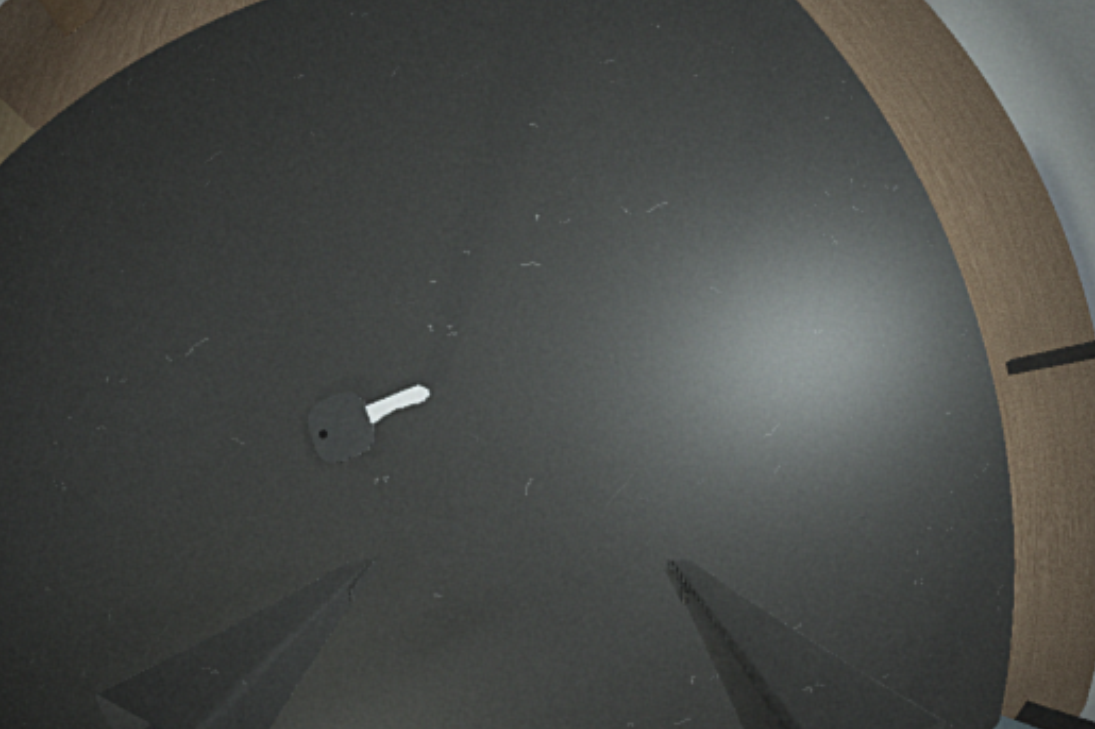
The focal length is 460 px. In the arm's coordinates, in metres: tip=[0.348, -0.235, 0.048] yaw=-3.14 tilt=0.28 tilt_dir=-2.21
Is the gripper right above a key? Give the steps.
Key: pixel (354, 421)
Where the gripper would land: (508, 546)
Offset right in the image ≈ -0.063 m
Offset up in the image ≈ 0.050 m
Image right, in the arm's axes = (cos(yaw), sin(yaw)) = (cos(-3.14), sin(-3.14)) = (-1.000, -0.002)
Image up, in the arm's axes = (-sin(yaw), cos(yaw)) = (0.002, -1.000)
Move = offset right · image right + offset up · image up = -0.063 · (-1.000, -0.002) + 0.050 · (0.002, -1.000) = (0.063, -0.050) m
Goal = tip + move = (0.348, -0.235) + (0.063, -0.050) = (0.411, -0.285) m
Length of the move = √(0.063² + (-0.050)²) = 0.080 m
Lined up (within 0.02 m)? 0.080 ≥ 0.02, so no
